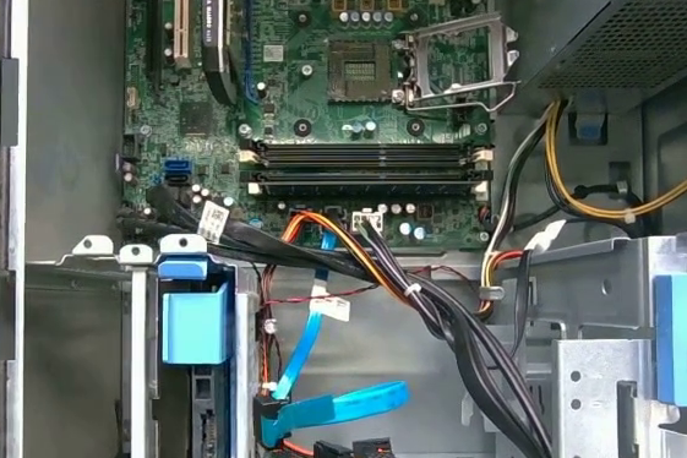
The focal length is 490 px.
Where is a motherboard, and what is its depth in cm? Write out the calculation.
Pixel: (266, 110)
Endpoints: (125, 119), (490, 119)
Size in pixels = 490 − 125 = 365 px
True size ≈ 24.3 cm
Depth = focal length × true size / size in pixels = 490 × 24.3 / 365 = 32.6 cm
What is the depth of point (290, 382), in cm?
26.5
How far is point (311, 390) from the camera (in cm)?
33.6
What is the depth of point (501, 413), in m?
0.209
